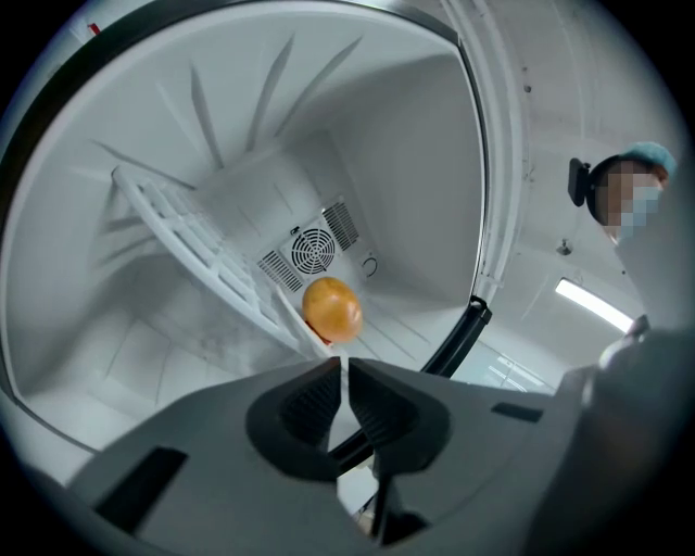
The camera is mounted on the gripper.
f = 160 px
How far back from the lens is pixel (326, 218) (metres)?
Depth: 0.275 metres.
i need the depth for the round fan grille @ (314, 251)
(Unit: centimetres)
The depth is 27.6 centimetres.
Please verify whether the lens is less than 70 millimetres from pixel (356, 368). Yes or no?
No
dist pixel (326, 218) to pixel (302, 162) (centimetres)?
Estimated: 10.0 centimetres.
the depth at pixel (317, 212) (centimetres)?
26.3 centimetres from the camera.
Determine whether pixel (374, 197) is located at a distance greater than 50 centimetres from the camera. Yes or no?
No
